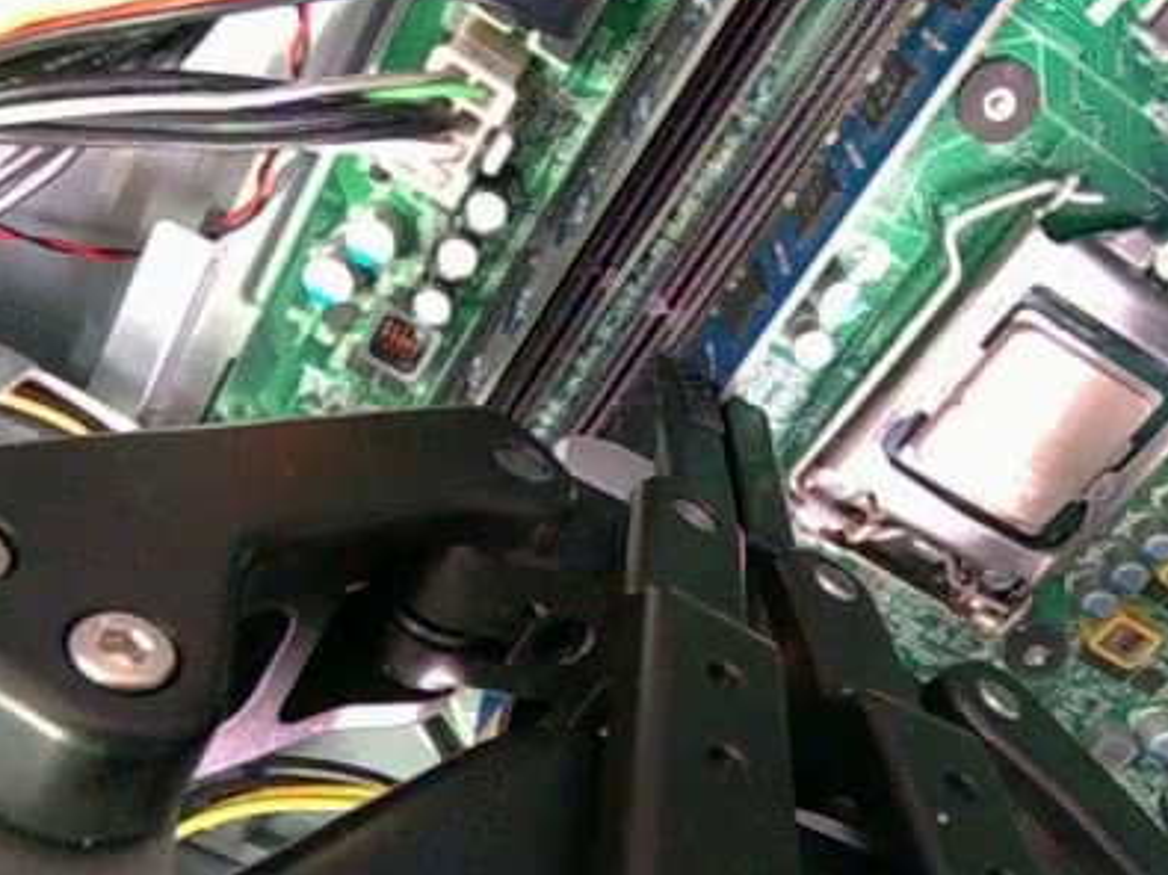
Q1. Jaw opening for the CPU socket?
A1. Measured across, the CPU socket comes to 64 millimeters.

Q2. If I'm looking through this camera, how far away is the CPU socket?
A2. From where the picture was taken, the CPU socket is about 188 millimeters away.

